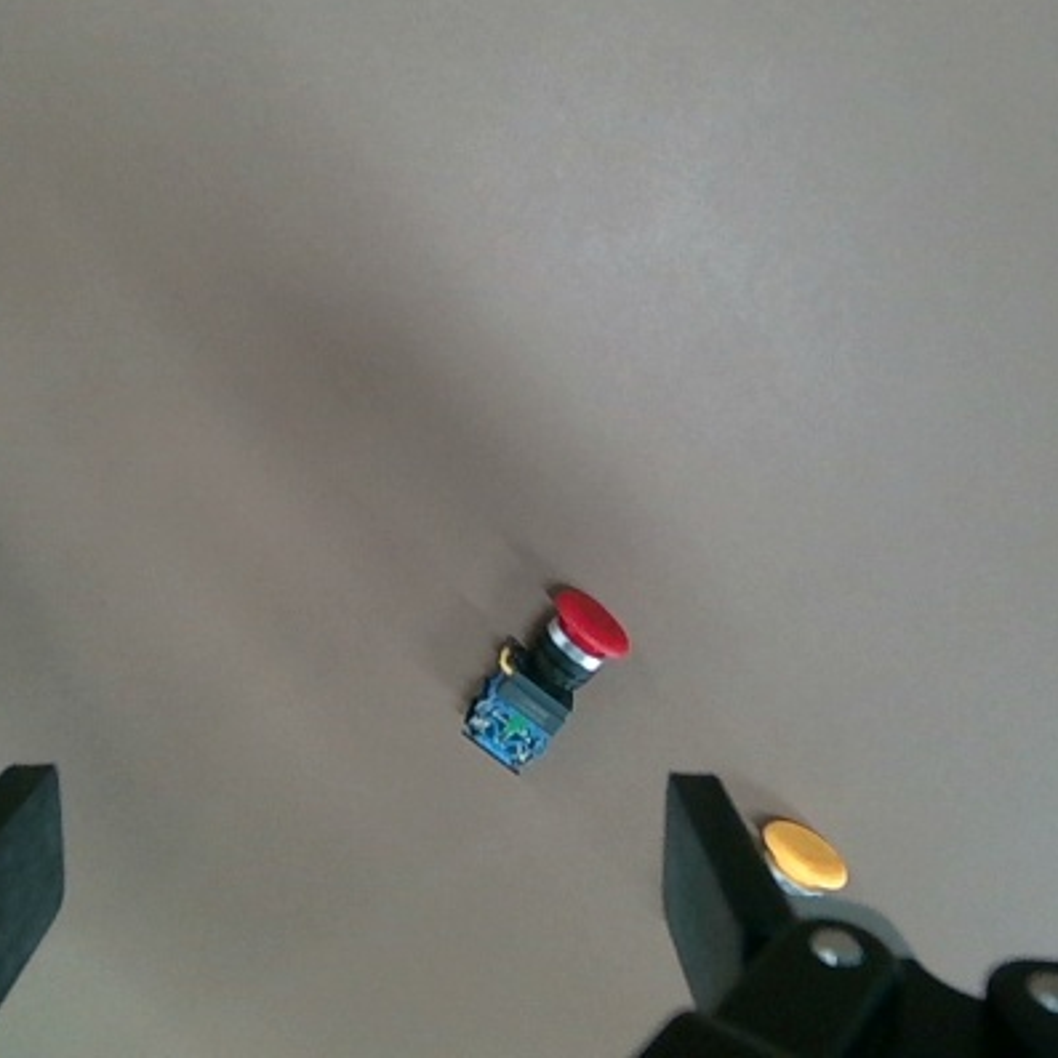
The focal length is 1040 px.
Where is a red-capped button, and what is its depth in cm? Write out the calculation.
Pixel: (598, 632)
Opposite edges: (557, 593), (621, 657)
Apparent span = sqrt((621 - 557)**2 + (657 - 593)**2) = 91 px
True span ~ 3.8 cm
Depth = focal length * true span / apparent span = 1040 * 3.8 / 91 = 43.4 cm
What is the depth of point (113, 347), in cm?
46.4
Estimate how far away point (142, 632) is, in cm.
48.6
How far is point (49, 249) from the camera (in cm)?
45.9
